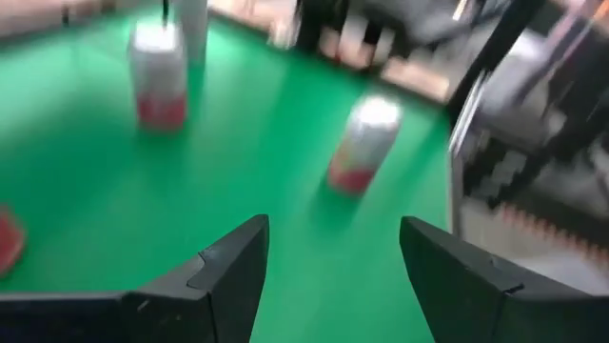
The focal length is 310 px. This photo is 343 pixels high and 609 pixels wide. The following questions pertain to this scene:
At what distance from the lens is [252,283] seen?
0.277 ft

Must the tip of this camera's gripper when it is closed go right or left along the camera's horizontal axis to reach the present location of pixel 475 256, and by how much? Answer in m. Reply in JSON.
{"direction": "right", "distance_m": 0.030}

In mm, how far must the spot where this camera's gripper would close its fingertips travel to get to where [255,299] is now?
37

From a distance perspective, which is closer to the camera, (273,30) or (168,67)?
(168,67)

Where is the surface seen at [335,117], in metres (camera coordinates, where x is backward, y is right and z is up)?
(-0.561, 0.051, 0.103)

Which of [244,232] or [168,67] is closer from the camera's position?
[244,232]

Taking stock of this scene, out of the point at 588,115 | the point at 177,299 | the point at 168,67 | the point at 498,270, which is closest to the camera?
the point at 177,299

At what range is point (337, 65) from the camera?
700 mm

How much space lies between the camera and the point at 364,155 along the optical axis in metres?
0.379

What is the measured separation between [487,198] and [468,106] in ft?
0.875

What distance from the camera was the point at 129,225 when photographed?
12.38 inches

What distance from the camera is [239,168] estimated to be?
413 mm

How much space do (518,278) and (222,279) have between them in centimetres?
6.0

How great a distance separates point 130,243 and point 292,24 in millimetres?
641

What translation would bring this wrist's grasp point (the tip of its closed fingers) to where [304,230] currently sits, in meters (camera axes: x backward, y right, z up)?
(-0.260, -0.013, -0.047)

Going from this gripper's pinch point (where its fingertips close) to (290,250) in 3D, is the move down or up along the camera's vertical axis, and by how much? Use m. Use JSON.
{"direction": "down", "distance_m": 0.065}

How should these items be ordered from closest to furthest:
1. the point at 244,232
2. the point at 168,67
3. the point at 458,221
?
the point at 244,232 → the point at 168,67 → the point at 458,221

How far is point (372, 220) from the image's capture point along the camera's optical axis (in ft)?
1.348

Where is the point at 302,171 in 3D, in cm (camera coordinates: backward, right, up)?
(-44.0, -0.7, 0.3)

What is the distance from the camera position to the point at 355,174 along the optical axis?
1.323 feet

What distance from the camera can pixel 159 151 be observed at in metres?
0.394

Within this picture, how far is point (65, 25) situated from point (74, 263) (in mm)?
476

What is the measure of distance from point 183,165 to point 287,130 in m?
0.177

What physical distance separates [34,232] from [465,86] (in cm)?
70.4

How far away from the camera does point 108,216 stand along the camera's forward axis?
315 mm

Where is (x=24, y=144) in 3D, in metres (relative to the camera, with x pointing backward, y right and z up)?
(-0.346, -0.321, 0.034)

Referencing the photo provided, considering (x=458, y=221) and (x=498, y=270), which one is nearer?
(x=498, y=270)
